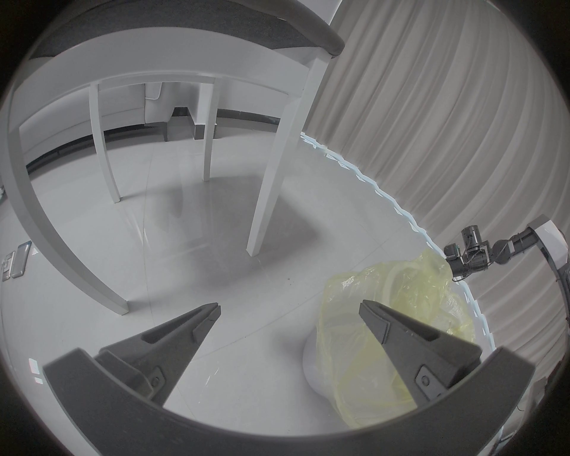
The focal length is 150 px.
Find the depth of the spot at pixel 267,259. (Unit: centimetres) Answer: 40.5 centimetres
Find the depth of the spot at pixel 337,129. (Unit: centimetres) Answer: 128.7 centimetres
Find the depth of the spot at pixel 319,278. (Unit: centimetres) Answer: 41.4 centimetres
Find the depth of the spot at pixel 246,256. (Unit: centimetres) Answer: 39.1 centimetres
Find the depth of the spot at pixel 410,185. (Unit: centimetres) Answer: 97.9 centimetres
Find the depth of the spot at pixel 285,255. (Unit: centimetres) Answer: 43.2 centimetres
